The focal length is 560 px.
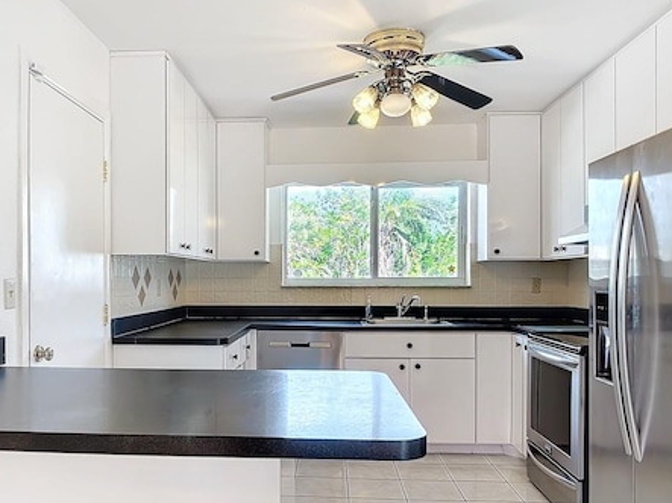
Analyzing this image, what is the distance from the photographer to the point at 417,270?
14.3ft

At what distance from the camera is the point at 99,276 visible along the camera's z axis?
8.18 ft

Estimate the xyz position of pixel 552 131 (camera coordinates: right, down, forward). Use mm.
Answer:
(1371, -767, 3774)

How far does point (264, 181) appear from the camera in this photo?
12.9 feet

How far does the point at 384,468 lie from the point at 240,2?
2.73m

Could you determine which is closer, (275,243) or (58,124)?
(58,124)

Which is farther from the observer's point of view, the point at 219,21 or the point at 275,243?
the point at 275,243

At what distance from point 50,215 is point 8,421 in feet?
3.73

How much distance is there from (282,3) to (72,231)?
4.06 ft

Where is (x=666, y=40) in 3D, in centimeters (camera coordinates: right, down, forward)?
(135, -87, 248)

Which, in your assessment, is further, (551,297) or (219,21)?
(551,297)

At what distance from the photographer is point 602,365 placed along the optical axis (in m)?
2.18

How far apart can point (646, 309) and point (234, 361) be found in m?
1.99

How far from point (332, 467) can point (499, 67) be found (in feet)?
8.20

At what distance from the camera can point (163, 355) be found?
2703 mm

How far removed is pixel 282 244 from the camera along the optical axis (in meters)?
4.32

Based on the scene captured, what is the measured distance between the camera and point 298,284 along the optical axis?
4.29 metres

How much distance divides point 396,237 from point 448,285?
527 mm

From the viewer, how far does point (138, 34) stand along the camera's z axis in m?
2.47

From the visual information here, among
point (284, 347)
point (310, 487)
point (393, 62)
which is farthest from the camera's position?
point (284, 347)

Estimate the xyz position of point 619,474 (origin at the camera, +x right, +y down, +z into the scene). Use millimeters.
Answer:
(994, 793, 2081)

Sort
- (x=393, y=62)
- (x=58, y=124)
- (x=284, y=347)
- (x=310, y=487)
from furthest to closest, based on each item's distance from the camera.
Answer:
(x=284, y=347) → (x=310, y=487) → (x=393, y=62) → (x=58, y=124)

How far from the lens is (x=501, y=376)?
379 cm
